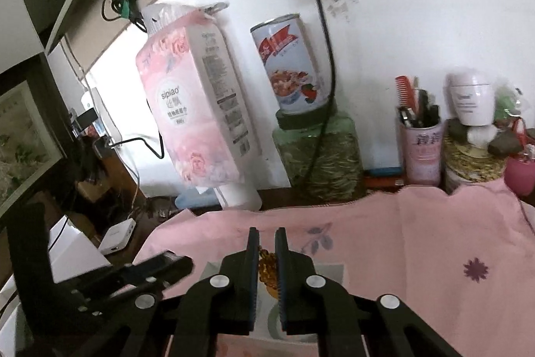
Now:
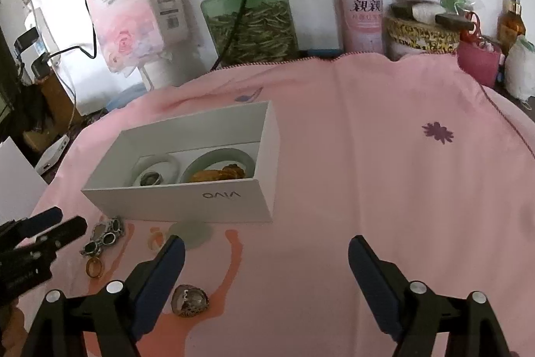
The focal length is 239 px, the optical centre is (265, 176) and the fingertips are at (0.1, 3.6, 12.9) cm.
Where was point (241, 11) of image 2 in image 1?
[315, 154]
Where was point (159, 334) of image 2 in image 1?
out of view
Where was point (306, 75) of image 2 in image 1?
[372, 211]
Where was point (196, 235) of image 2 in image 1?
out of view
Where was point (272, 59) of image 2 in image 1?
[342, 195]
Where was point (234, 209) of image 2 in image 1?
[312, 344]
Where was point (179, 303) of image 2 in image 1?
out of view
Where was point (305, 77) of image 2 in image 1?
[370, 213]
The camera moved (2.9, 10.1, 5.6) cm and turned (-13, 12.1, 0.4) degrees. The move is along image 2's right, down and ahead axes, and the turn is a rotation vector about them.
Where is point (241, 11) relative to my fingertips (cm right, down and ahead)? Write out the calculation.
Same point in image 1: (315, 154)
Lens distortion: too large to triangulate
Depth by eye ≈ 23.1 cm
Right of the camera ≈ -2.9 cm
Down from the camera ≈ -19.4 cm
Offset = (right, down, depth) - fingertips = (-2.9, -19.4, 23.1) - (0.1, 3.6, 12.9) = (-3.0, -23.0, 10.2) cm
Between the fingers? no
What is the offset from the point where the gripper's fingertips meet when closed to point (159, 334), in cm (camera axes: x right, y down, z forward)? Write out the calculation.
Same point in image 1: out of view, so can't triangulate
Depth by eye ≈ 12.6 cm
Right of the camera ≈ -7.3 cm
Down from the camera ≈ 10.9 cm
Offset = (right, down, depth) - fingertips = (-7.3, 10.9, 12.6) - (0.1, 3.6, 12.9) = (-7.4, 7.3, -0.3) cm
Between the fingers? no
